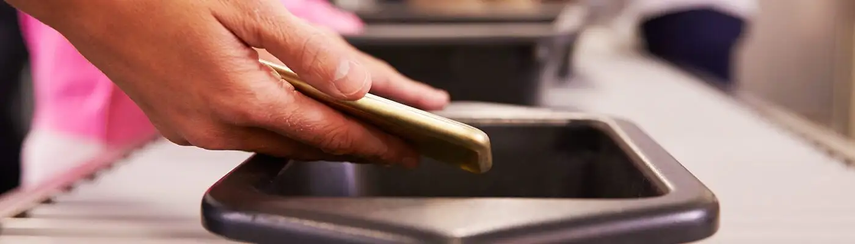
Query: How much distance separates the camera from the gold smartphone at [408, 124]?
Result: I'd say 59.7 centimetres.
